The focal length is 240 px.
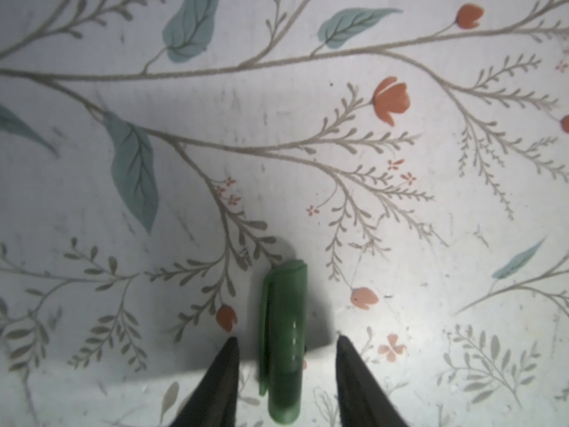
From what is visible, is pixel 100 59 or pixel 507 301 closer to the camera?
pixel 100 59

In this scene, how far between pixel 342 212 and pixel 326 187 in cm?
1.1

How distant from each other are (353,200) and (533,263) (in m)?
0.09

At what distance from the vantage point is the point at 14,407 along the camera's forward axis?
0.09 meters

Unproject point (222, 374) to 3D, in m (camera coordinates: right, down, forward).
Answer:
(-0.019, 0.047, 0.074)

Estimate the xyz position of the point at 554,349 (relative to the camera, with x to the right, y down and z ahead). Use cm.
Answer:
(12.7, 6.0, 11.1)

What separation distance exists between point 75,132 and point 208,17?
0.191ft

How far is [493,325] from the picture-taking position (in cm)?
10.6

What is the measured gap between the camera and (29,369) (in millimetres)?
90

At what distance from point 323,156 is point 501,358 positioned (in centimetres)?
12.0

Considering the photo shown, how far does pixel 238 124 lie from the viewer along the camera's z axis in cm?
8.6

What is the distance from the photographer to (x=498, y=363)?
109 mm

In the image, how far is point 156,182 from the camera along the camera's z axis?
0.09 m

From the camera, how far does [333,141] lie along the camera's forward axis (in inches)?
3.55

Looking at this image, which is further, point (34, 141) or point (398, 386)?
point (398, 386)

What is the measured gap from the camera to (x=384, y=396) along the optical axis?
0.07 meters
